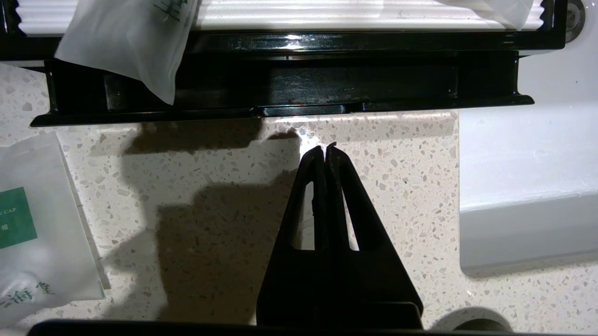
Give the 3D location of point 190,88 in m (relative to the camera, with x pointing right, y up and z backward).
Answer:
(-0.056, 0.043, -0.158)

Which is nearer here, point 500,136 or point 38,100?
point 38,100

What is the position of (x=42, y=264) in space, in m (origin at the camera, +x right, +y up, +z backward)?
(-0.134, -0.049, -0.158)

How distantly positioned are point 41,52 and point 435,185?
0.210 metres

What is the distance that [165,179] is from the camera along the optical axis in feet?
0.583

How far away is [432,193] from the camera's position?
0.661 feet

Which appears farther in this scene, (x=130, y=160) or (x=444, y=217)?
(x=444, y=217)

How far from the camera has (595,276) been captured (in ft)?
0.740

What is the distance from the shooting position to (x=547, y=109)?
1.204ft

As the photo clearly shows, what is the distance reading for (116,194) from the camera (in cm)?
17.5

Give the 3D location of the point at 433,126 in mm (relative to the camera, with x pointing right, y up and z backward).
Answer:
(87, 29, -196)

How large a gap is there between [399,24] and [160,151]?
140 mm

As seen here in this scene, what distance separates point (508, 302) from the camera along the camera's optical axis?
21.9 centimetres

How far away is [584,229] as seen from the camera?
278 mm

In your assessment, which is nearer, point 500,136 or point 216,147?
point 216,147

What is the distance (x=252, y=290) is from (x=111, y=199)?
0.100 meters

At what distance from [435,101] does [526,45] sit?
0.042 m

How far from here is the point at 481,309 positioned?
8.55 inches

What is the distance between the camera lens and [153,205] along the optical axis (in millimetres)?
178

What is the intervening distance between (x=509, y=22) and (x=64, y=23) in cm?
16.8

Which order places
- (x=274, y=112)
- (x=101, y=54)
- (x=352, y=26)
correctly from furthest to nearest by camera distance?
(x=274, y=112) > (x=352, y=26) > (x=101, y=54)

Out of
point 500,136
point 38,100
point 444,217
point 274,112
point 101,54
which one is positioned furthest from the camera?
point 500,136

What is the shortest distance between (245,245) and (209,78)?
100mm
